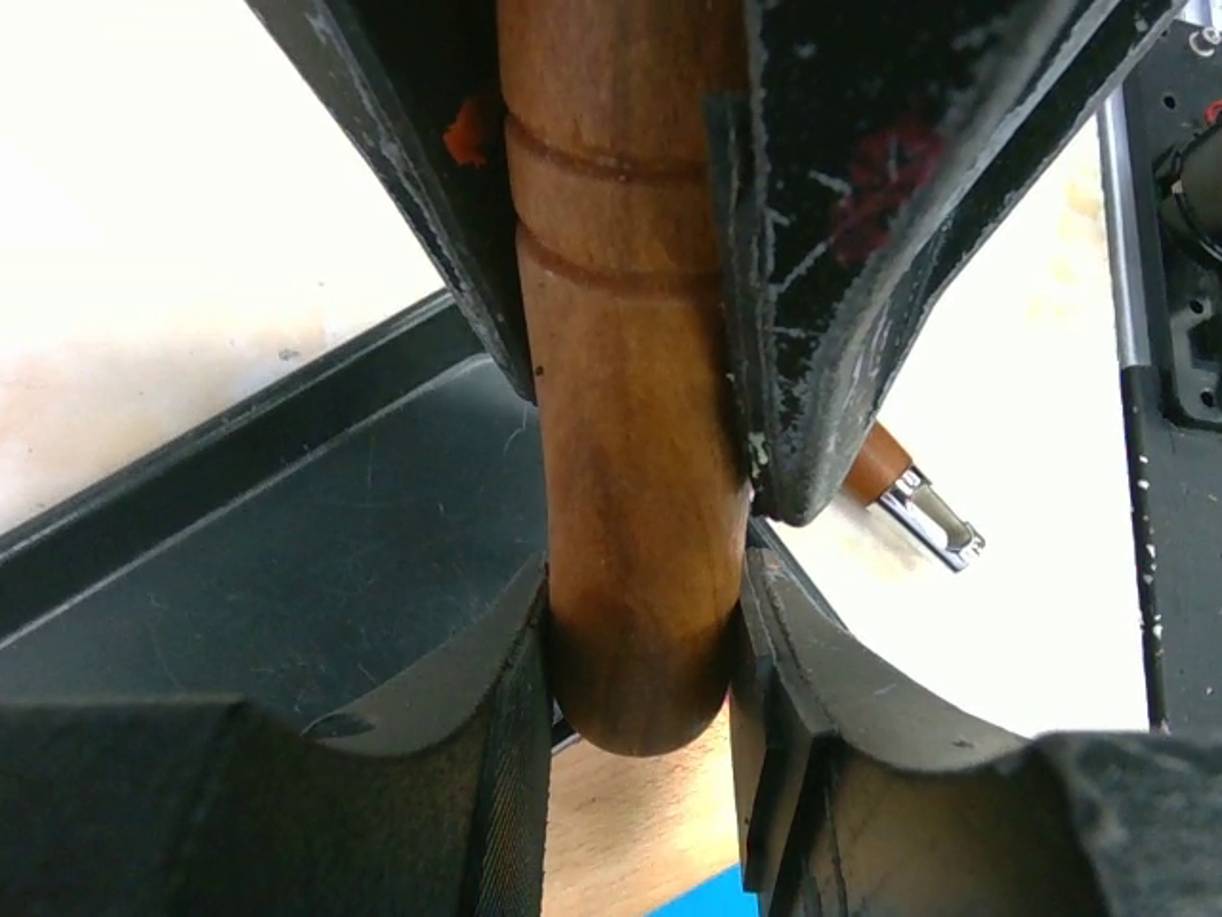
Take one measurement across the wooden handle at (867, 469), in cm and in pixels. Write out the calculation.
Real size ≈ 2.3 cm
Edges: (845, 492), (897, 441)
Size in the image = √((897 - 845)² + (492 - 441)²) = 73 px
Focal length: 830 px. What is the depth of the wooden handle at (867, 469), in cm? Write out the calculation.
Depth = focal length × real size / size in the image = 830 × 2.3 / 73 = 26.2 cm
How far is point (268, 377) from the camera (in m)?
0.25
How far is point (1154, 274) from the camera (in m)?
0.34
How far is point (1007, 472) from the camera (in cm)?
30.3
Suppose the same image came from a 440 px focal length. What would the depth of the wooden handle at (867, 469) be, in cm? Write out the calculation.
Depth = focal length × real size / size in the image = 440 × 2.3 / 73 = 13.9 cm
